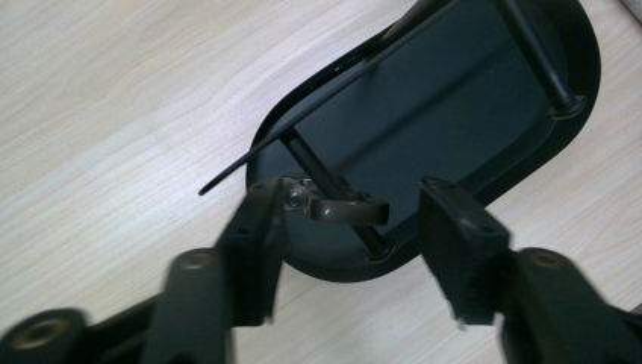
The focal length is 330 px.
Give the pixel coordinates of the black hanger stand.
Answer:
[333, 81]

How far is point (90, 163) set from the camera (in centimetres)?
24.7

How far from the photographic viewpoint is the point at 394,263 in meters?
0.26

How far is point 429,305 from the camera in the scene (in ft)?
0.93

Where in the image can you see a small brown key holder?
(342, 211)

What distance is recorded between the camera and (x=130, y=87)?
0.25 metres

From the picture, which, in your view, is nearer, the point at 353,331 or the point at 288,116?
the point at 288,116

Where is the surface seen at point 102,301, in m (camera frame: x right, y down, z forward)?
(-0.171, 0.093, 0.254)

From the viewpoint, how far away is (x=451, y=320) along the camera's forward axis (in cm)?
28.6

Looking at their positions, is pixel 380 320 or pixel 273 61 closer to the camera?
pixel 273 61

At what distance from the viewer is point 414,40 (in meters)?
0.26

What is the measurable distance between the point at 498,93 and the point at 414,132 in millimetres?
80

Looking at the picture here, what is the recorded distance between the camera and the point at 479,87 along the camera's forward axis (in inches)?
10.65

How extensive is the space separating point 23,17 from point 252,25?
0.529 feet

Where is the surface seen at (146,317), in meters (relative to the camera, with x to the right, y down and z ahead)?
(-0.033, 0.026, 0.062)

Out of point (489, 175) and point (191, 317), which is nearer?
point (191, 317)

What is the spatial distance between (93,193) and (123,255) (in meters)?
0.05

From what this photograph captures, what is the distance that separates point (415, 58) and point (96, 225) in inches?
11.08

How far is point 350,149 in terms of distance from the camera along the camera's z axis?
264 mm
